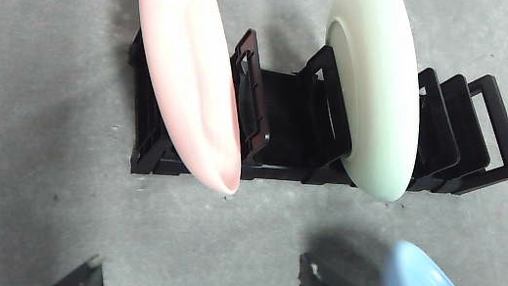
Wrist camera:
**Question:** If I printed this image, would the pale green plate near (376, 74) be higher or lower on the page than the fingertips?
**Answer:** Higher

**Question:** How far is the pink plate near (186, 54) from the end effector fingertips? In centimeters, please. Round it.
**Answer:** 15

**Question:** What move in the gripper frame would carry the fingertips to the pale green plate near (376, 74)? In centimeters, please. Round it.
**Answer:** 12 right, 2 up, 20 forward

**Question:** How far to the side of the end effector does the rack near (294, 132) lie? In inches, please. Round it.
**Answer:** 4 right

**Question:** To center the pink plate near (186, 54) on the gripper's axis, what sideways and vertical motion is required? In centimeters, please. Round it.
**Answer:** 1 left, 4 up

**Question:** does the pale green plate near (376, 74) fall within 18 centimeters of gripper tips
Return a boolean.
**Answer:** False

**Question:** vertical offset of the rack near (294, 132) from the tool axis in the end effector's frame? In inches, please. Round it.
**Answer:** 2 down

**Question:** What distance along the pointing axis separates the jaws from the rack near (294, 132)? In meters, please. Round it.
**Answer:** 0.32

